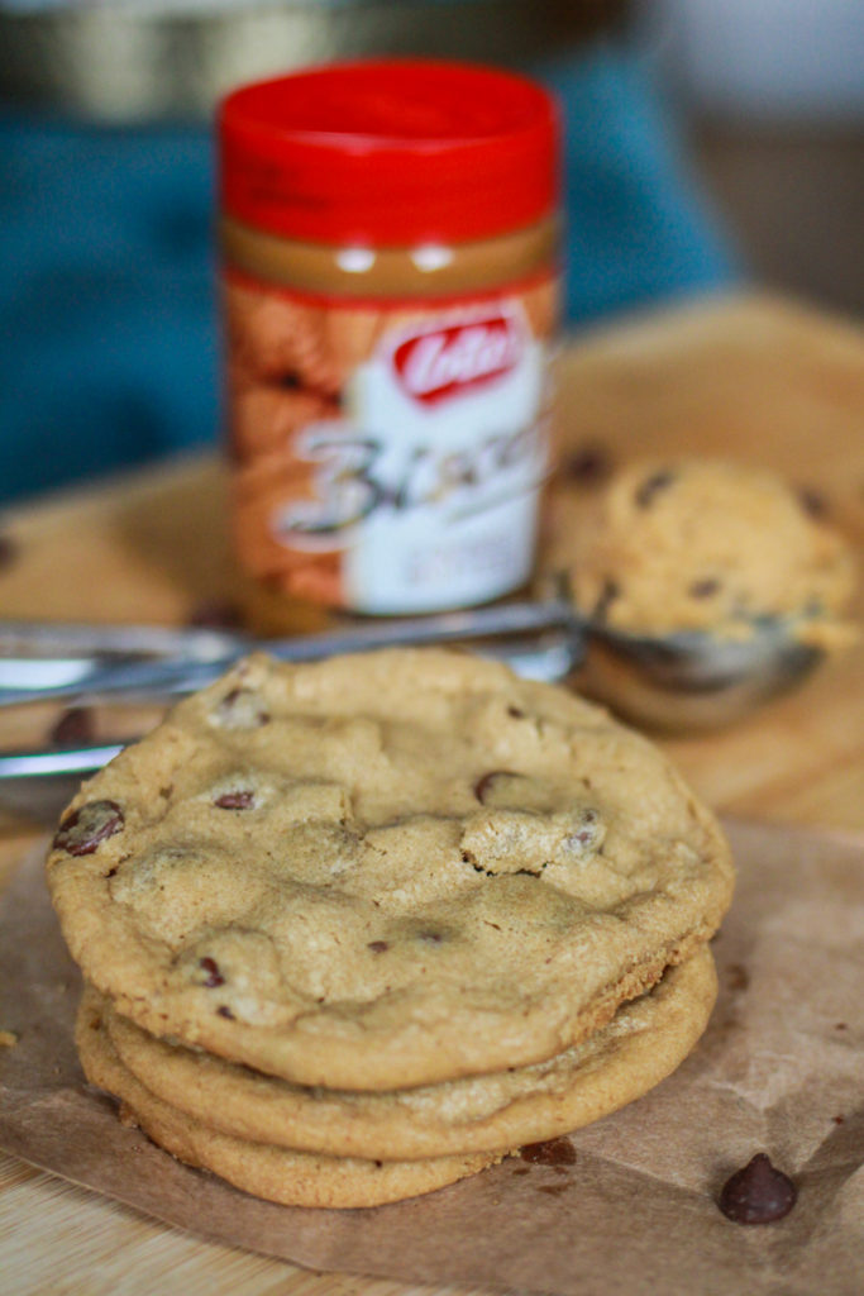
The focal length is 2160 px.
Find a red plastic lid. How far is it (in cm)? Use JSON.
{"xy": [390, 153], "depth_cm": 40.6}
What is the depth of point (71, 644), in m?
0.463
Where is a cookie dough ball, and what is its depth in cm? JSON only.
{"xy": [705, 552], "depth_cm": 44.7}
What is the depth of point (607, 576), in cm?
45.6
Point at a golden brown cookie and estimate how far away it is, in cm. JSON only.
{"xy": [385, 872], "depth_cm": 35.4}
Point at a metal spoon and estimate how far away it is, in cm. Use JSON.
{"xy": [693, 673], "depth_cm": 44.4}
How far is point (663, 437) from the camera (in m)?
0.579
